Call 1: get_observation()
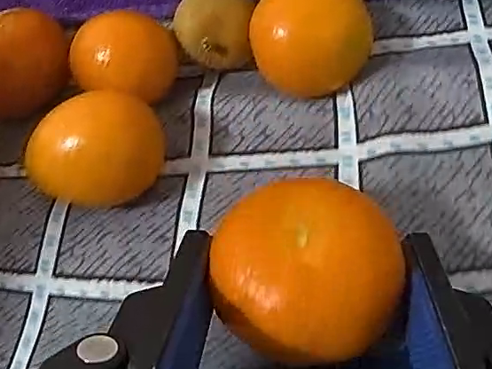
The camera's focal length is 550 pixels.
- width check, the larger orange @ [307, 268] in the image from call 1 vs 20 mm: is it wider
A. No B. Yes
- B.
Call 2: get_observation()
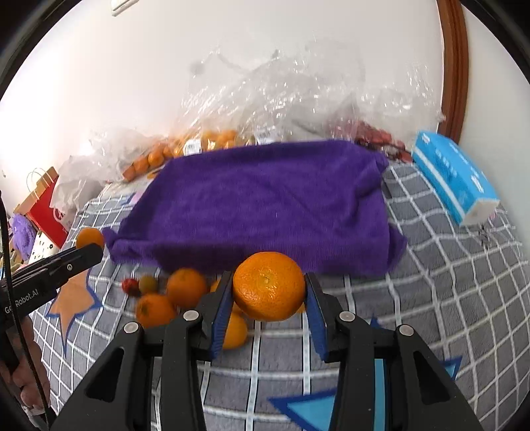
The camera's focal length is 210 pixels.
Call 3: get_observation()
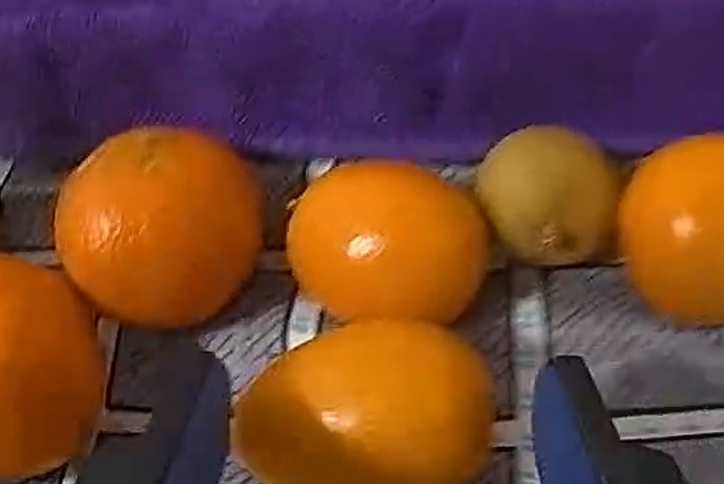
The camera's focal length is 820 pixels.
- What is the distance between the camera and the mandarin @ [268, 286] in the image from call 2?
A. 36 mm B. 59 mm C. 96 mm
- C.
